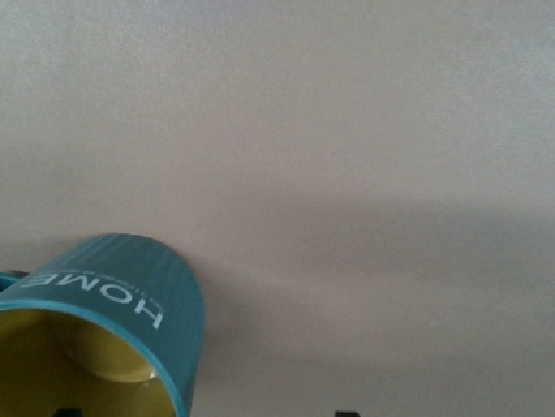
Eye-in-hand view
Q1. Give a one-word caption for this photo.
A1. Mug

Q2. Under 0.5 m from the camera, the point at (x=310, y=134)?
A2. yes

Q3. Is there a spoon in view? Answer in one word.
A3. No

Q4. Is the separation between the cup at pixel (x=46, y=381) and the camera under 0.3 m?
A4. yes

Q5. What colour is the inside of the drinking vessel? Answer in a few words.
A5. Mustard yellow

